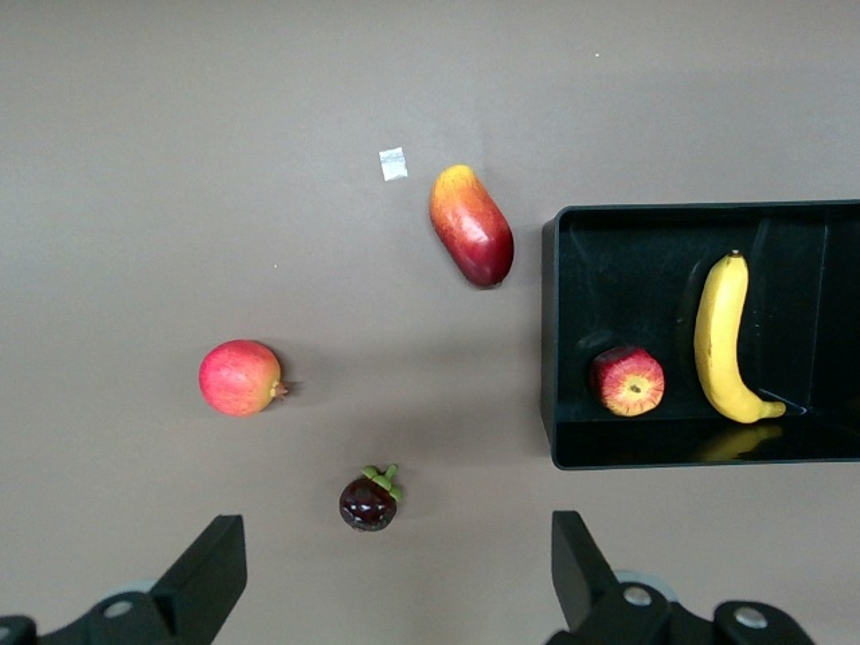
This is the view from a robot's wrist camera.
The forward offset of the small red apple located at x=628, y=382 from the gripper's fingertips along the gripper's axis is 34.4 cm.
To be in line with the small red apple located at x=628, y=382, the fingertips should slide 19.9 cm right.
